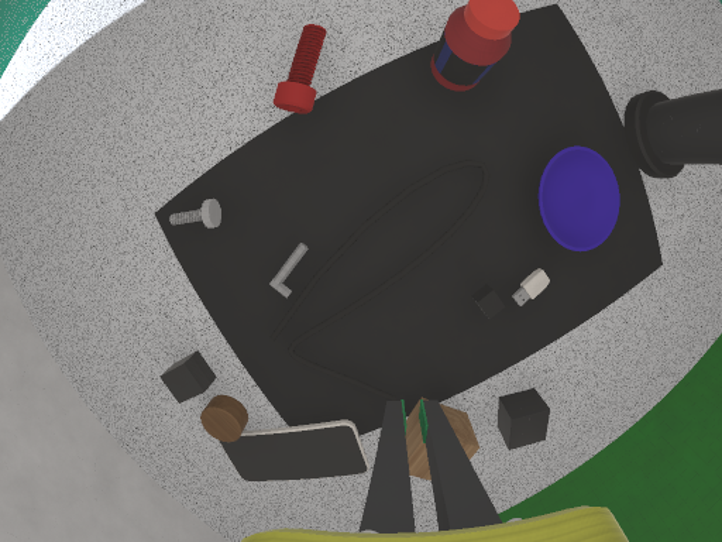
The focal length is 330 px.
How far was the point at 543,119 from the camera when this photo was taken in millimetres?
234

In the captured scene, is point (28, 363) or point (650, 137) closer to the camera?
point (650, 137)

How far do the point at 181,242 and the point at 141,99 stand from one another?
0.152m

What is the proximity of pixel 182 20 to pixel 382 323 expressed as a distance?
35.1 centimetres

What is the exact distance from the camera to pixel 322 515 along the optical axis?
34.6 centimetres

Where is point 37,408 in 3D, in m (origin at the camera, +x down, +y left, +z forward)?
(0.204, 0.481, 0.292)

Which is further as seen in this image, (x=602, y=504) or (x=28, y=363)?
(x=602, y=504)

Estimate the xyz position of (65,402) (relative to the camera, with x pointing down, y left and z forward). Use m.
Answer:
(0.208, 0.467, 0.345)

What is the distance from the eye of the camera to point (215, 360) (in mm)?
298

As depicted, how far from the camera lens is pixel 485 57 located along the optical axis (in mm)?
164

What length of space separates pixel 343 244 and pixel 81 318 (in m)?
0.339

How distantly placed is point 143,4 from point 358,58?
257mm

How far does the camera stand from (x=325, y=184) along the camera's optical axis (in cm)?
25.6

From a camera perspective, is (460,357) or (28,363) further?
(28,363)

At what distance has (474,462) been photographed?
1.032ft

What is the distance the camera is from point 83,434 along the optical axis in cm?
34.5

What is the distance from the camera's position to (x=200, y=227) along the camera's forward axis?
10.55 inches
